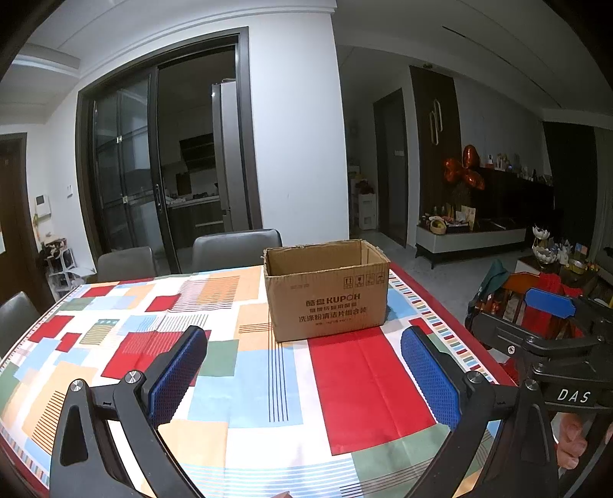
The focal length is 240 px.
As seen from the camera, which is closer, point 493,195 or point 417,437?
point 417,437

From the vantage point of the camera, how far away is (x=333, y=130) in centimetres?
138.4

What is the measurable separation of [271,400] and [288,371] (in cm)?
6.8

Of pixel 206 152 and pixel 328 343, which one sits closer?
pixel 328 343

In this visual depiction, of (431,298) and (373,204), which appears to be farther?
(373,204)

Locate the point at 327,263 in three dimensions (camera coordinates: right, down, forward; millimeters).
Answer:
(57, 7, 563)

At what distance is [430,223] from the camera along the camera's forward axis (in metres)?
2.24

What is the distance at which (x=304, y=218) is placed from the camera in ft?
5.22

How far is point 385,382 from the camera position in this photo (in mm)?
340

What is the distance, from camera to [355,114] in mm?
3530

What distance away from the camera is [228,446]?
0.24 meters

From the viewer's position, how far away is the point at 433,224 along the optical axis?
219.8 centimetres

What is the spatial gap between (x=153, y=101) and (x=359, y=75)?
265.7cm

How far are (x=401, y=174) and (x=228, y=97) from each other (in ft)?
7.69

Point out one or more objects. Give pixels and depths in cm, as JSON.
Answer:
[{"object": "open cardboard box", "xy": [326, 291], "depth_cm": 42.4}, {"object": "patchwork tablecloth", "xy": [245, 383], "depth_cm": 36.1}]

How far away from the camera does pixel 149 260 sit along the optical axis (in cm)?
84.5

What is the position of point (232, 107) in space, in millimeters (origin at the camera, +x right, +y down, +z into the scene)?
(-512, -1100, 1384)

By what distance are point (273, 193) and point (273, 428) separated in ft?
4.64
